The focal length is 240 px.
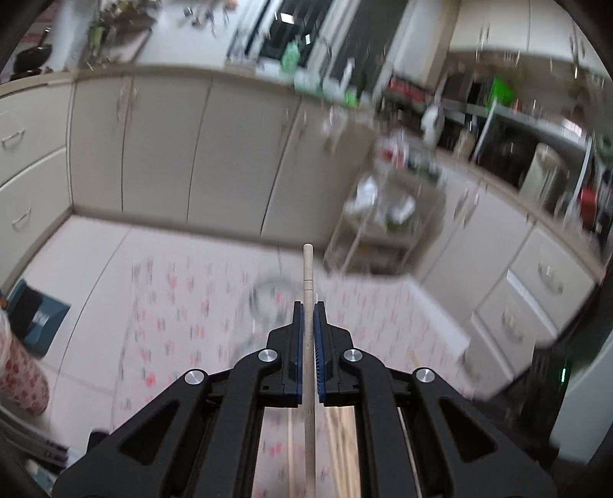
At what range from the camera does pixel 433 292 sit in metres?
0.995

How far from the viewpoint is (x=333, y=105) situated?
851 mm

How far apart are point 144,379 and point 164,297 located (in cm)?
12.5

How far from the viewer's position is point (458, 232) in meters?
0.892

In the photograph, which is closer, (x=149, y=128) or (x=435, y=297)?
(x=149, y=128)

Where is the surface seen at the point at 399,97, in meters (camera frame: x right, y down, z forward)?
(0.544, -0.879, 1.076)

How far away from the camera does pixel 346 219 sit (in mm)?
1063

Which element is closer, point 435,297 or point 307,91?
point 307,91

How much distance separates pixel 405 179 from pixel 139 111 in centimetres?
114.7

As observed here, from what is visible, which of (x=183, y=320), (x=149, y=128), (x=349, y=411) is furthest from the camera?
(x=149, y=128)

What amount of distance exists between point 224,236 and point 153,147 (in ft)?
1.874

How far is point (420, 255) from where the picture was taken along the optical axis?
3.639 ft

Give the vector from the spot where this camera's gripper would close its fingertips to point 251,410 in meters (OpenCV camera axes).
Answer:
(-0.015, 0.011, -0.076)

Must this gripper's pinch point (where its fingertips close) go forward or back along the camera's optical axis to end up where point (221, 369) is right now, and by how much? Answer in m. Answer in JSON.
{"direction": "forward", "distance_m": 0.102}

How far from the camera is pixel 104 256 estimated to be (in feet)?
2.476

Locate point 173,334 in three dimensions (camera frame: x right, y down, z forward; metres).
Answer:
(-0.159, 0.103, 0.242)

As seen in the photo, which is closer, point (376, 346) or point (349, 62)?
point (376, 346)

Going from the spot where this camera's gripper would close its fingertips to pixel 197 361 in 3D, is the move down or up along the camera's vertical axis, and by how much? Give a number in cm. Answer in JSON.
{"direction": "down", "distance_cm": 9.3}

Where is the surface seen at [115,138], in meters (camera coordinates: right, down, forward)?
(-0.849, -0.497, 0.714)

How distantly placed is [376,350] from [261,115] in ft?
2.991

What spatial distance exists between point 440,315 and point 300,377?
2.840 feet

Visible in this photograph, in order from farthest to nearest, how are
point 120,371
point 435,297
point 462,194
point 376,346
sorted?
1. point 435,297
2. point 462,194
3. point 376,346
4. point 120,371

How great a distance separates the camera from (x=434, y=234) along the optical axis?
103.4 centimetres

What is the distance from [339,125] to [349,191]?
0.346 metres

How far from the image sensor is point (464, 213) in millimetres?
869

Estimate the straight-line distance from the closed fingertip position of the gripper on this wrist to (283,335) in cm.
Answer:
3.7

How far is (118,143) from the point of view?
0.735 metres
